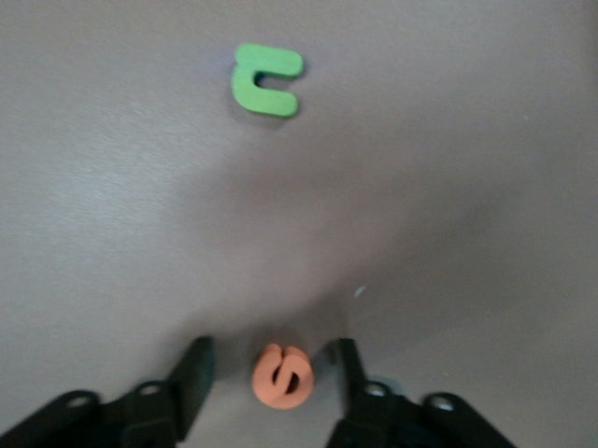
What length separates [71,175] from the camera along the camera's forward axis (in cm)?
14.2

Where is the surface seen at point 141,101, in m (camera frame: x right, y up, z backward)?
(-0.062, 0.048, -0.140)

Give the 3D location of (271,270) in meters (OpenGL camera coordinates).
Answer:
(-0.013, -0.019, -0.153)

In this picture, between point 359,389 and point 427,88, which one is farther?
point 427,88

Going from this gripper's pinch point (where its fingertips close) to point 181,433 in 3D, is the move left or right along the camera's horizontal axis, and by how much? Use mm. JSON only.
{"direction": "left", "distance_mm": 29}

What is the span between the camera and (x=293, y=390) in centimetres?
15.4

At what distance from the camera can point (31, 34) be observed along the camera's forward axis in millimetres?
134

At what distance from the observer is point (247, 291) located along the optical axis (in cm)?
15.3

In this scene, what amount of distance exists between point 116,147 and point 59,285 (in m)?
0.06

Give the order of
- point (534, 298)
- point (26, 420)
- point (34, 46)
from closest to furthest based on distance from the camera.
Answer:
point (26, 420) < point (34, 46) < point (534, 298)

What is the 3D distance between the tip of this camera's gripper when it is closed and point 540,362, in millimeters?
122

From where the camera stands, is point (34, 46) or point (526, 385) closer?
point (34, 46)

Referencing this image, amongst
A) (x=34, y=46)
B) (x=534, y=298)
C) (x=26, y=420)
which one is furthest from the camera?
(x=534, y=298)

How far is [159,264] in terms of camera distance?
15.0 centimetres

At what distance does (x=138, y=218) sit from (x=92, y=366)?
0.07 m

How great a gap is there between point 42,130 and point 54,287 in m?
0.06

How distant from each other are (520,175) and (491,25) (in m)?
0.06

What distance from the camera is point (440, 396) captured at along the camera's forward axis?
0.351ft

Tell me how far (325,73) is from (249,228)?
6.9cm

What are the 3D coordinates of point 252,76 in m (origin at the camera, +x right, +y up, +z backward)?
(-0.018, 0.056, -0.134)

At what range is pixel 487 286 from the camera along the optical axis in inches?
6.26

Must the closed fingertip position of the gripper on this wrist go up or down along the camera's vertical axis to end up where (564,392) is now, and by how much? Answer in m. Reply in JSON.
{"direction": "down", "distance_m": 0.019}

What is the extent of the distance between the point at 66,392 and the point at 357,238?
0.14m

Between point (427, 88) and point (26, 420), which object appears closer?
point (26, 420)

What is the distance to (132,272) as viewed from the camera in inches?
5.88

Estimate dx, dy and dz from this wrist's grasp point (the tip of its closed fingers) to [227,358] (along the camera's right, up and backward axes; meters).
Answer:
(-0.021, 0.001, 0.006)

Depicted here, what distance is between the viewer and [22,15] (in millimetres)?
133
